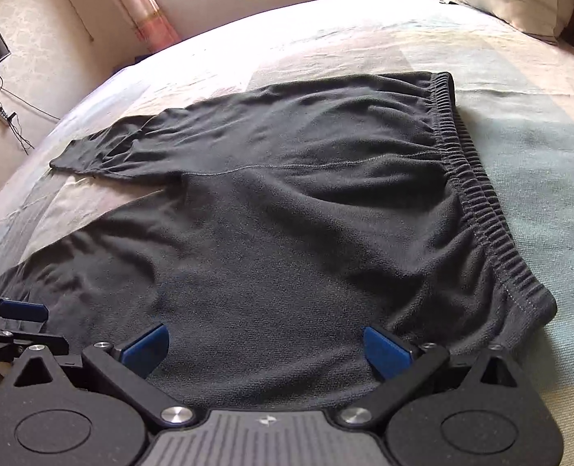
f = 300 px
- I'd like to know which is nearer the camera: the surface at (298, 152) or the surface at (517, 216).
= surface at (517, 216)
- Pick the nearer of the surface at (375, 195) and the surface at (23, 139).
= surface at (375, 195)
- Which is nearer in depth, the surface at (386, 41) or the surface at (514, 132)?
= surface at (514, 132)
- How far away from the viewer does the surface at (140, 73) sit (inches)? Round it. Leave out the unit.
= 39
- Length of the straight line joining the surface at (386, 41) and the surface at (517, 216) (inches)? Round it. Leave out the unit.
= 16
